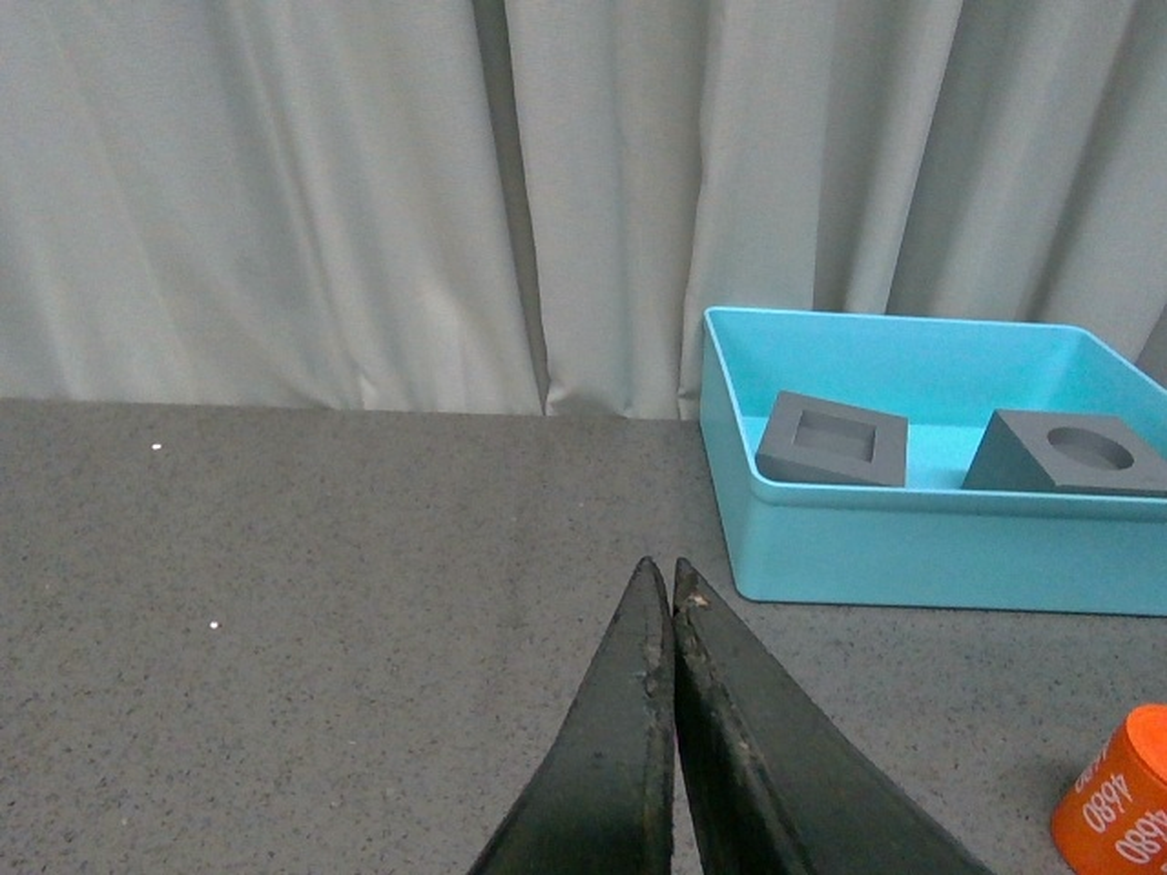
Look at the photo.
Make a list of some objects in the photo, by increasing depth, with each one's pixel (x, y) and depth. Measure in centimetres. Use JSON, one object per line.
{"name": "gray foam block", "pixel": [806, 438], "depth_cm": 48.5}
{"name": "gray foam block", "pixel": [1018, 451], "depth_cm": 48.7}

